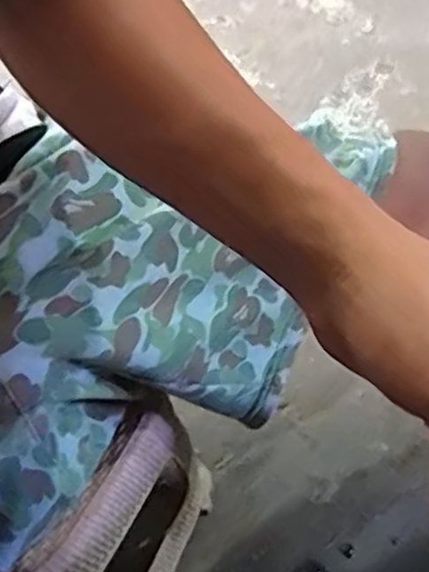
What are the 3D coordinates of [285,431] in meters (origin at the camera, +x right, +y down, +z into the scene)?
(0.069, 0.142, 0.671)

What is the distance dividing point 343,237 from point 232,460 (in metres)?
0.44

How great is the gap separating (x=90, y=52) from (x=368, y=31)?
91.8cm

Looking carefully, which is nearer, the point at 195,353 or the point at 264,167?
the point at 264,167

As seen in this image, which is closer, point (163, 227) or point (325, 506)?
point (163, 227)

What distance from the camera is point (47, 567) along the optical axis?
0.43 m

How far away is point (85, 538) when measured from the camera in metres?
0.44

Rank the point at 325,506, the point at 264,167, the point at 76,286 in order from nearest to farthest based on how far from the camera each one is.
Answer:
the point at 264,167 < the point at 76,286 < the point at 325,506

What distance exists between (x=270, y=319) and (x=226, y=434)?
218 mm

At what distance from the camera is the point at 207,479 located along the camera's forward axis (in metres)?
0.64

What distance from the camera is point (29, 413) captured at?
15.44 inches

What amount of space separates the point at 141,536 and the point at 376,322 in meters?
0.46

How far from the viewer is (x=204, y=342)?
1.490 ft

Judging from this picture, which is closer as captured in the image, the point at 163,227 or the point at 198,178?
the point at 198,178

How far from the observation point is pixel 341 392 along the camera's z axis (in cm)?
68.2

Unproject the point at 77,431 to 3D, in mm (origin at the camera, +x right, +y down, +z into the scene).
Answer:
(-86, 94, 443)

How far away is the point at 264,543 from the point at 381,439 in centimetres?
14.6

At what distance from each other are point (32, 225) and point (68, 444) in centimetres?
13.5

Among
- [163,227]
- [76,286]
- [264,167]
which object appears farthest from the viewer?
[163,227]

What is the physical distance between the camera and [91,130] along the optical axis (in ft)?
1.10

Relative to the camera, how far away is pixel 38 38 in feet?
1.06

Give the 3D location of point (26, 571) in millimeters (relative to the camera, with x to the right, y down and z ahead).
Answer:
(-116, 177, 426)

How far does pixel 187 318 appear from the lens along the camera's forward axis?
455 mm
